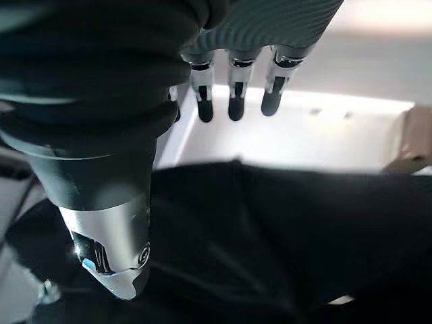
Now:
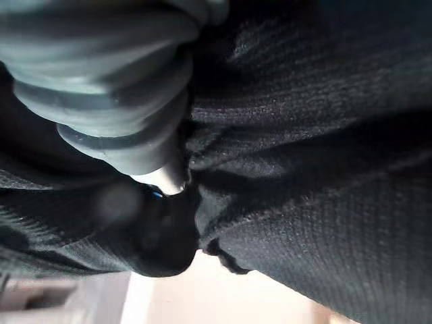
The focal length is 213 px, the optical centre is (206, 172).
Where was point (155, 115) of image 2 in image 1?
moved
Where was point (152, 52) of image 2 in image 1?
moved
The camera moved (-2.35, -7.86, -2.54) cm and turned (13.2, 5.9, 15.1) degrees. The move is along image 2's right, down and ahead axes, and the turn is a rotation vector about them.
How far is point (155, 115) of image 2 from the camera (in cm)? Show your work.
Match in image 1: it moved, so can't triangulate
Depth by eye ≈ 6.3 cm
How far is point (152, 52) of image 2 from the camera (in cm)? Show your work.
Match in image 1: it moved, so can't triangulate
Depth by eye ≈ 5.2 cm
